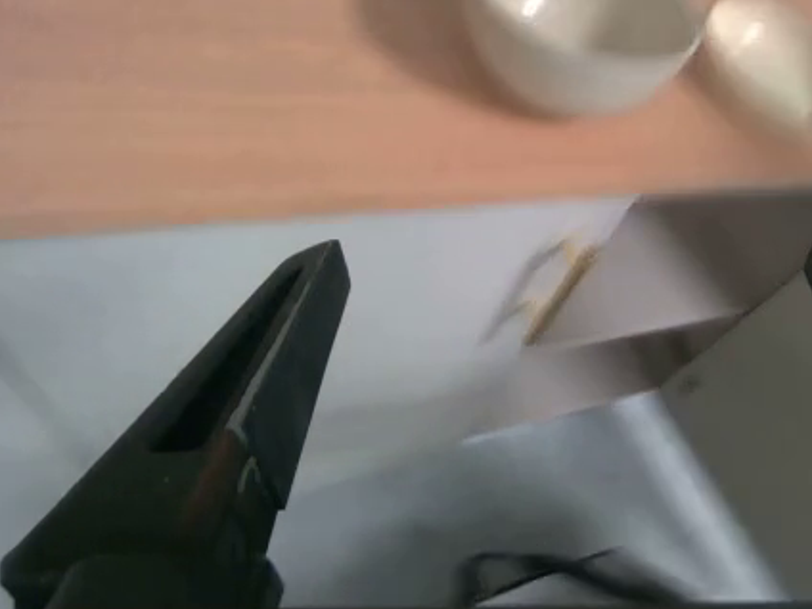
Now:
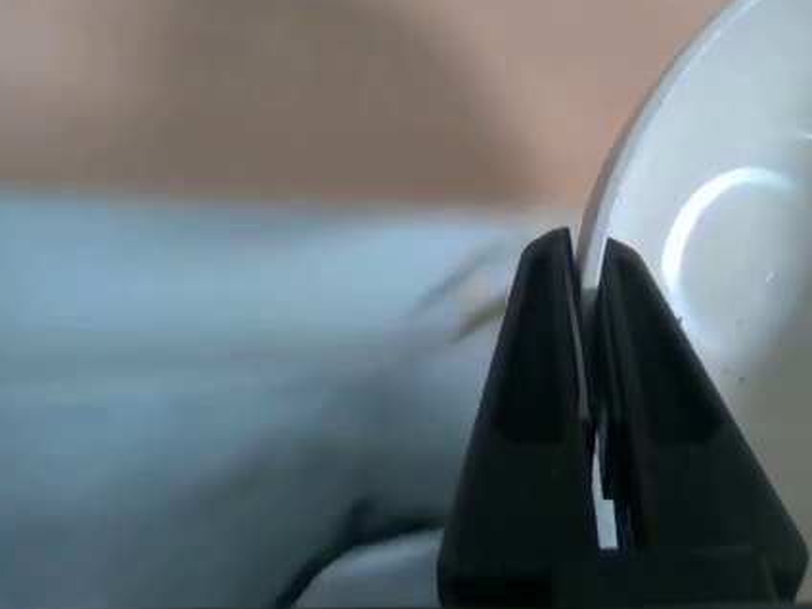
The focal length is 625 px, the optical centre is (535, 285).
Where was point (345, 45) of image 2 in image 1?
[429, 99]
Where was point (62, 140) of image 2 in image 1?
[283, 173]
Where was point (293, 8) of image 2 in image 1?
[392, 84]
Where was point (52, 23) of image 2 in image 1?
[262, 113]
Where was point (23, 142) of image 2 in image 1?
[264, 176]
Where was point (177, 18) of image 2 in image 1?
[327, 99]
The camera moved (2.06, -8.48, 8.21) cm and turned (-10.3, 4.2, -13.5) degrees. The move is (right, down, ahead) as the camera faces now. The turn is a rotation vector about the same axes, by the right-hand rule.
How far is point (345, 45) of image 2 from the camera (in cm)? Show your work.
Same point in image 1: (429, 99)
Lens distortion: small
Corrected for the turn = (429, 99) rotated by (10.3, -4.2, 13.5) degrees = (436, -62)
Parallax in y = -62 - 45 = -107 px
Pixels from centre = -62 - 285 = -347 px
Depth = (focal length * move down - pixels from centre * move ahead) / parallax = (625 * (-8.48) - (-347) * 8.21) / (-107) = (-5300 - (-2848.87)) / (-107) = -2451.13 / (-107) = 22.9 cm
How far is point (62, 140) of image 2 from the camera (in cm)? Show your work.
Same point in image 1: (283, 173)
Lens distortion: too large to triangulate
Estimated depth ≈ 17.1 cm
